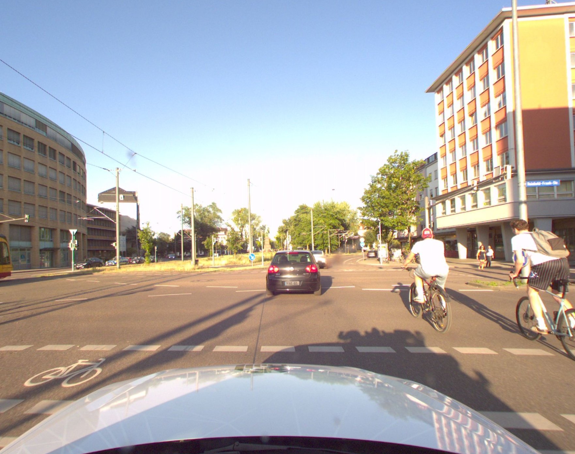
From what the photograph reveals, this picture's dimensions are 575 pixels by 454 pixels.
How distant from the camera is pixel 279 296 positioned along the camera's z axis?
974 cm

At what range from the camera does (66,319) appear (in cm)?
675

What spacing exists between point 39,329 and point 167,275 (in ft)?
50.7

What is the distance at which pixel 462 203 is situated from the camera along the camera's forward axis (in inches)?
1546

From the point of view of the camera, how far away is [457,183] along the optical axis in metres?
40.6

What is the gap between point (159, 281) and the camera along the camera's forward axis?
15.9m

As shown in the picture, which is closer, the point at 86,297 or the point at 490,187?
the point at 86,297

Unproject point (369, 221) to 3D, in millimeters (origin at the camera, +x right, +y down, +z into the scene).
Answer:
(12719, -739, 51922)

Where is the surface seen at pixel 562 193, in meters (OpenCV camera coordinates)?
(24.30, -2.83, 31.13)

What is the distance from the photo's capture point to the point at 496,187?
33.0 meters

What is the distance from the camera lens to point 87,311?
25.7ft

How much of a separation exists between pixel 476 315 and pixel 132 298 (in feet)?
31.4

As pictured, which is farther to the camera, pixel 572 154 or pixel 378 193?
pixel 378 193

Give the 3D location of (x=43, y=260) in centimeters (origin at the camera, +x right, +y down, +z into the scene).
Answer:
(-4140, 556, 4953)

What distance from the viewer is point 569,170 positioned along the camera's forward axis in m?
30.5

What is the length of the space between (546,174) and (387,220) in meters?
15.5

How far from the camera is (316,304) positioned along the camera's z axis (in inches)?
331

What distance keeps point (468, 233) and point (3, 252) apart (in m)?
48.5

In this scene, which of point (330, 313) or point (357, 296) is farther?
point (357, 296)

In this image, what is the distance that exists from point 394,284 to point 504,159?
30.5m

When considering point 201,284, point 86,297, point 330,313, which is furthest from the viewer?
point 201,284

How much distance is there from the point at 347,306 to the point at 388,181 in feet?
130

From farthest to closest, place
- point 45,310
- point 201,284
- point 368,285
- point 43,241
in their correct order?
point 43,241 > point 201,284 > point 368,285 > point 45,310
